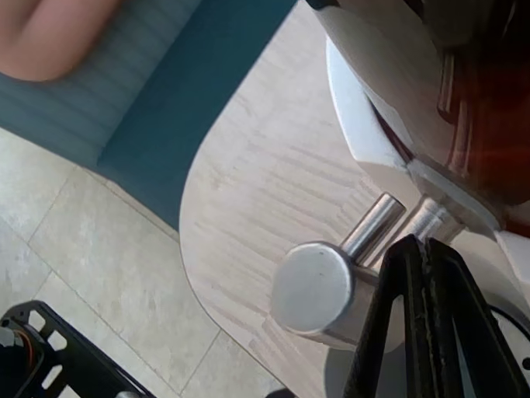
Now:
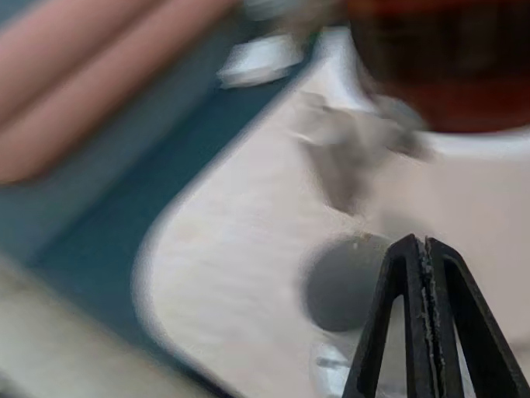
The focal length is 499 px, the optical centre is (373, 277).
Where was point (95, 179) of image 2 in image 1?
[134, 61]
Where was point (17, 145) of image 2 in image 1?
[41, 40]
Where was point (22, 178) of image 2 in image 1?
[57, 77]
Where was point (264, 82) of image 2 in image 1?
out of view
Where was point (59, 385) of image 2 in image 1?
[151, 265]
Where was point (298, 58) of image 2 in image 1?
out of view
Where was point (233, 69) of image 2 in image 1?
out of view
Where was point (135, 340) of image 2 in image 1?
hidden
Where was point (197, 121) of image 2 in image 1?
out of view
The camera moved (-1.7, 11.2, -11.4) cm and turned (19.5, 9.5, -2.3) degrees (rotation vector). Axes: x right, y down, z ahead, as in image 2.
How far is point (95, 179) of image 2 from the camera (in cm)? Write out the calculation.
Match in image 1: (134, 61)
Lens distortion: small
Corrected for the turn = (134, 61) rotated by (-19.5, -9.5, 2.3) degrees = (56, 222)
Parallax in y = 222 - 179 = 43 px
Pixels from centre = 222 - 277 = -55 px
Depth = (focal length · move down - pixels from centre · move ahead) / parallax = (499 · 11.2 - (-55) · (-11.4)) / 43 = (5588.8 - 627) / 43 = 4961.8 / 43 = 115.4 cm
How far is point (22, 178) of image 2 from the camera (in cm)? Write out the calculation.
Match in image 1: (57, 77)
Lens distortion: too large to triangulate
Depth ≈ 99.2 cm
